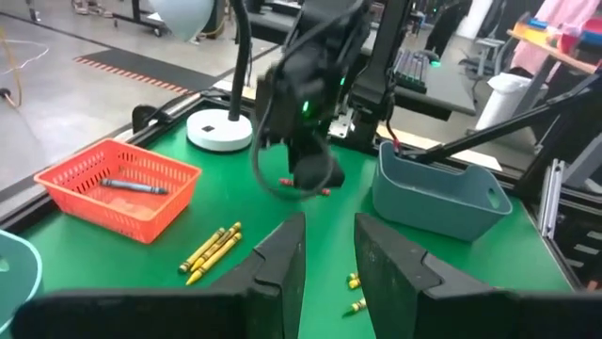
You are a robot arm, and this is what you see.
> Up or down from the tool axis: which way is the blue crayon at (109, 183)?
In the tool frame, pointing straight at the blue crayon at (109, 183) requires the gripper to move down.
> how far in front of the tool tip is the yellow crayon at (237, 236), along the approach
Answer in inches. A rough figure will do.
The yellow crayon at (237, 236): 10 inches.
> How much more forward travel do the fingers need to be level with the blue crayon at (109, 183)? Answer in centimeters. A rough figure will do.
About 30 centimeters along the axis.
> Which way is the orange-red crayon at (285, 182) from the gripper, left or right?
Confirmed: left.
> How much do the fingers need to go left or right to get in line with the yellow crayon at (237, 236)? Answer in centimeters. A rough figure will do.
10 centimeters to the left to line up with the yellow crayon at (237, 236).
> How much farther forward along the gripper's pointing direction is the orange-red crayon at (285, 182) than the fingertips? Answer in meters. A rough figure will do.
0.38 meters or so.
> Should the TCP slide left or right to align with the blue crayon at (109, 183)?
For the blue crayon at (109, 183), it's left.
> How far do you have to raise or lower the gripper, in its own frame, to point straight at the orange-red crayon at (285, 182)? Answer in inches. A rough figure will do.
The gripper's vertical error to the orange-red crayon at (285, 182), expressed in its own frame, is 5 inches down.
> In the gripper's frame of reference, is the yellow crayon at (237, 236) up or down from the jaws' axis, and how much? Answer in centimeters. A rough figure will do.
The gripper's vertical error to the yellow crayon at (237, 236), expressed in its own frame, is 16 centimeters down.
